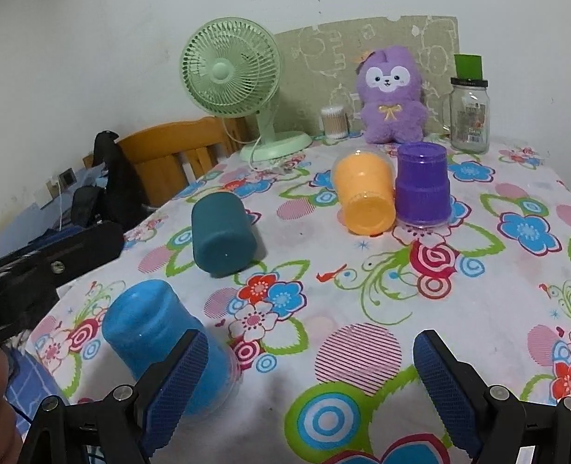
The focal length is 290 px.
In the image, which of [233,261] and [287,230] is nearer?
[233,261]

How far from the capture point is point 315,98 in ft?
2.13

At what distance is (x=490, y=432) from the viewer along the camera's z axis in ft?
0.14

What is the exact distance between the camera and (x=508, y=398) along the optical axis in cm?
5.3

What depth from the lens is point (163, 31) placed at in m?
0.67

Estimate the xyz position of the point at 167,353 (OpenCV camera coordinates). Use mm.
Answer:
(-65, 64, 135)

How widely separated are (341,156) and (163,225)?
0.985 feet

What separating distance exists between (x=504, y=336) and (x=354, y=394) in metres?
0.12

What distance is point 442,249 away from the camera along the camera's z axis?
0.792 ft

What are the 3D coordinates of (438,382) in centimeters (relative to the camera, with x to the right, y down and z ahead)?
(5.2, 5.2, 7.9)

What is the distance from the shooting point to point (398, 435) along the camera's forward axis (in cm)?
12.0

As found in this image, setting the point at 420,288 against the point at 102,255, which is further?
the point at 420,288

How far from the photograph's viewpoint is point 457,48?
17.23 inches

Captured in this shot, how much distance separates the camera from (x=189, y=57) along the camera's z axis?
0.49 m

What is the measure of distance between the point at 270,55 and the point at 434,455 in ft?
1.92

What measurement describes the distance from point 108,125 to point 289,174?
982mm

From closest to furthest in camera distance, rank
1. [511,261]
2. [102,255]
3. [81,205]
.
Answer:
1. [102,255]
2. [511,261]
3. [81,205]

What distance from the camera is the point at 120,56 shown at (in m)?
0.78

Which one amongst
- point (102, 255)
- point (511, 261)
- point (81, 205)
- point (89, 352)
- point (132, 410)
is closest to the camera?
point (132, 410)

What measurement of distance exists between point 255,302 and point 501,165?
0.44m

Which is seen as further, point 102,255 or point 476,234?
point 476,234

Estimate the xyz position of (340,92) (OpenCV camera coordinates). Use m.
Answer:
(0.123, -0.335, 0.617)

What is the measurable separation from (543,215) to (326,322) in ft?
0.97
